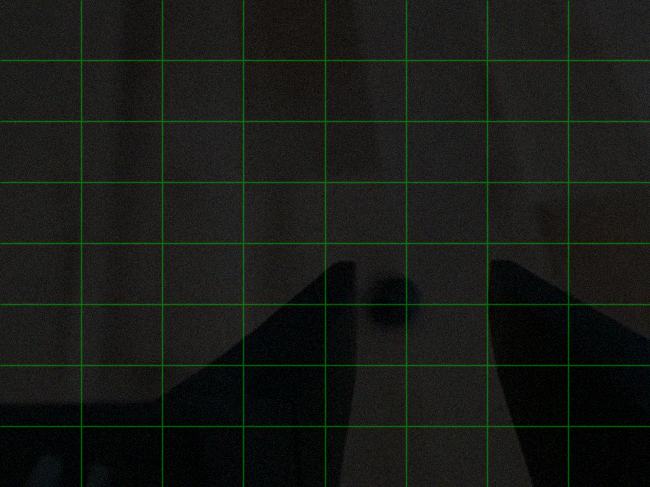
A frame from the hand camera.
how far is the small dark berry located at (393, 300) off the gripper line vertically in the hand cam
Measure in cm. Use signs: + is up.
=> -2.8
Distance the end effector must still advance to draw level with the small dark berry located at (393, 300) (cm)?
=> 4.1
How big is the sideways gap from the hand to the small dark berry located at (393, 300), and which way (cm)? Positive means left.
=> 0.6
